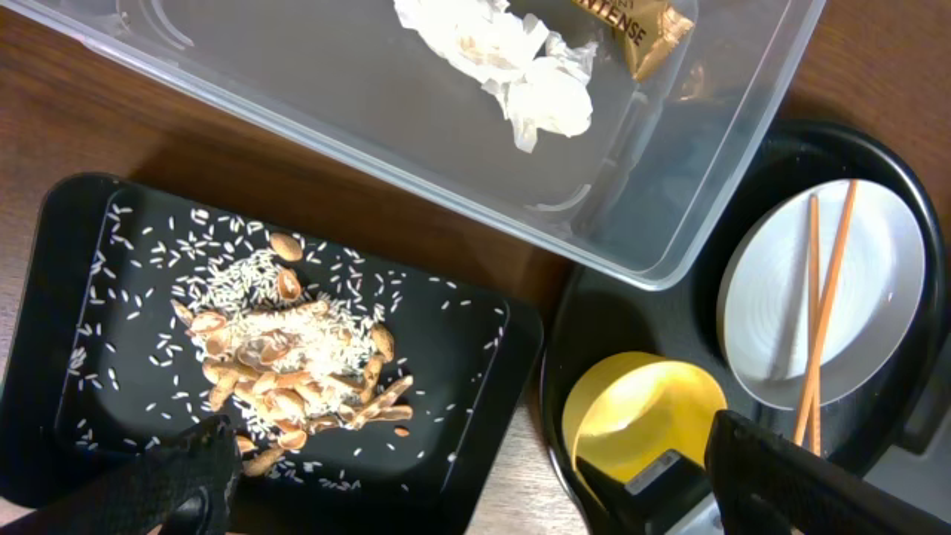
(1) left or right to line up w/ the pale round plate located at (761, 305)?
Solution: right
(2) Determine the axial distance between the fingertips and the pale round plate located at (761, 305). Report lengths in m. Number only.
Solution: 0.258
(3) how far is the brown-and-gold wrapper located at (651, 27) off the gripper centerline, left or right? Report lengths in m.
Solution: right: 0.103
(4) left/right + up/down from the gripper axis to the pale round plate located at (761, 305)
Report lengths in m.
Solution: right: 0.226, down: 0.121
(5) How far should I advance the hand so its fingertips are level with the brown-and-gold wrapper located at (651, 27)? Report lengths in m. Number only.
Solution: 0.244
